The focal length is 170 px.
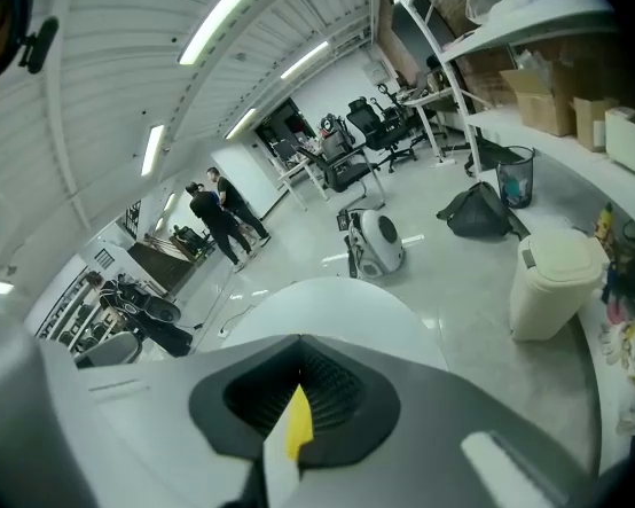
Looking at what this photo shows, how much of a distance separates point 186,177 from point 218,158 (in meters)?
1.118

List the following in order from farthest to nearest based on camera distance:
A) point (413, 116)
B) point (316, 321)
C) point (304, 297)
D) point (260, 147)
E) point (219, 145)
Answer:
point (260, 147) → point (219, 145) → point (413, 116) → point (304, 297) → point (316, 321)

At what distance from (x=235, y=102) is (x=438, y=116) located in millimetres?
4179

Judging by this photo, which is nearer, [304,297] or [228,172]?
[304,297]

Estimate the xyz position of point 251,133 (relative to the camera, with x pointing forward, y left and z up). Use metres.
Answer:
(4.542, 2.011, 3.804)

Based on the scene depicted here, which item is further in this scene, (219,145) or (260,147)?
(260,147)

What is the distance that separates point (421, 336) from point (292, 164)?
301.3 centimetres

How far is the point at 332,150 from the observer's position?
252.2 cm

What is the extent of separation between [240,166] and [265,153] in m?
1.038

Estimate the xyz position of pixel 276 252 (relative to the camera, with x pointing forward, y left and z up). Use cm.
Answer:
(239.9, 57.4, 1.6)

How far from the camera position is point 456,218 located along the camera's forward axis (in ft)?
3.142

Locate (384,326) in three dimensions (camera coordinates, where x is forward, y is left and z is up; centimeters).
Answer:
(22.4, -9.3, -9.9)

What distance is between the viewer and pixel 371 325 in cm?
23.6

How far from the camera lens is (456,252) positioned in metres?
0.895

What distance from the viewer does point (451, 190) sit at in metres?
1.272

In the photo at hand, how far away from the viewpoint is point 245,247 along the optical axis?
2869 millimetres

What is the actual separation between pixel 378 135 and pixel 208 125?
3.763m

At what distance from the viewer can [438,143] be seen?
202.5 centimetres

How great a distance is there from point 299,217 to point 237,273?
1.429 m

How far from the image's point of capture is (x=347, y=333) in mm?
249

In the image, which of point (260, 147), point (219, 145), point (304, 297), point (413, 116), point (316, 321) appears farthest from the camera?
point (260, 147)

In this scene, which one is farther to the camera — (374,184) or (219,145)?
(219,145)

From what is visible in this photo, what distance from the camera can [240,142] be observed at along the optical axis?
14.071ft
